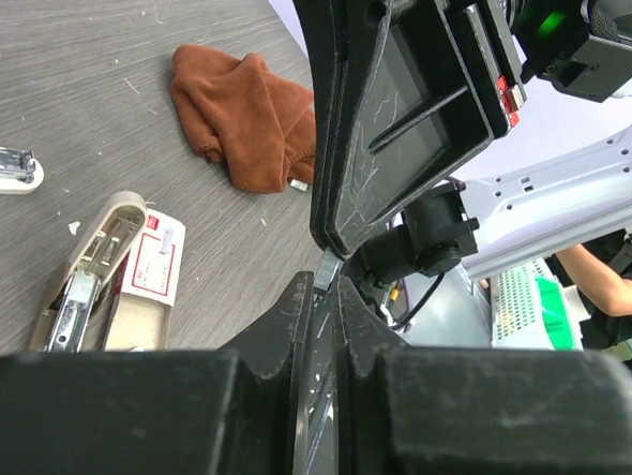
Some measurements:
At what distance from the camera does the stapler @ (93, 255) appear, in m? Return JSON.
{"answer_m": 0.246}
For this image, determine the depth of the white staple box @ (155, 267). Use m. Return JSON.
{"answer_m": 0.300}
How much distance separates the camera from pixel (467, 174), in m? Return JSON.
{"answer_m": 0.751}
